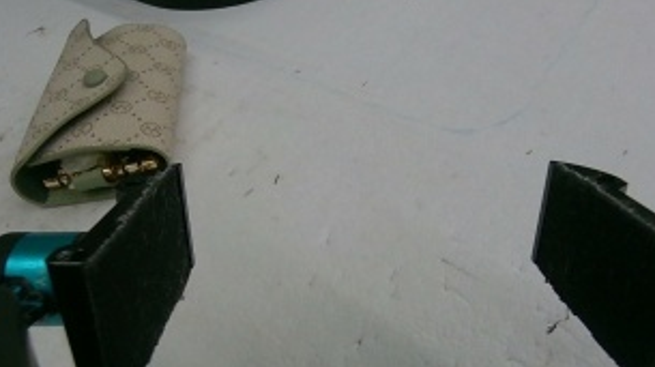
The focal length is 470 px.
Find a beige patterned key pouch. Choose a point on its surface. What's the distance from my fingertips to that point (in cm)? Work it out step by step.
Where the fingertips would meet: pixel (362, 243), depth ≈ 11.2 cm
Beige patterned key pouch: pixel (99, 136), depth ≈ 18.5 cm
Ahead = object depth - fingertip depth = 18.5 - 11.2 = 7.3 cm
Right of the fingertips ≈ -9.9 cm
Down from the fingertips ≈ -3.8 cm
Distance = √(ahead² + right² + down²) = √(7.3² + (-9.9)² + (-3.8)²) = 12.9 cm
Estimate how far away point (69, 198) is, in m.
0.20
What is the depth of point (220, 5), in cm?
30.3
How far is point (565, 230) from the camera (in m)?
0.10
